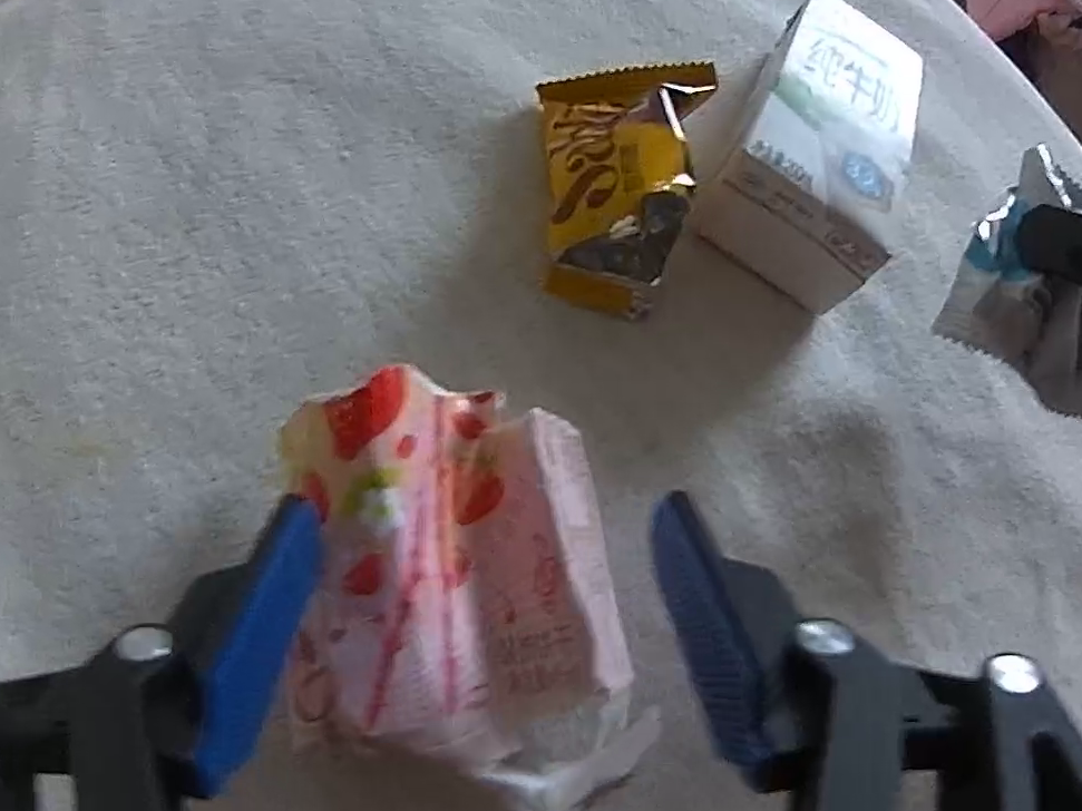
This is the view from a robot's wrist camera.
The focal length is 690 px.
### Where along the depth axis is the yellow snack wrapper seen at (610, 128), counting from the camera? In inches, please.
6.7 inches

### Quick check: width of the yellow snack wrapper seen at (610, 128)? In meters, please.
0.036 meters

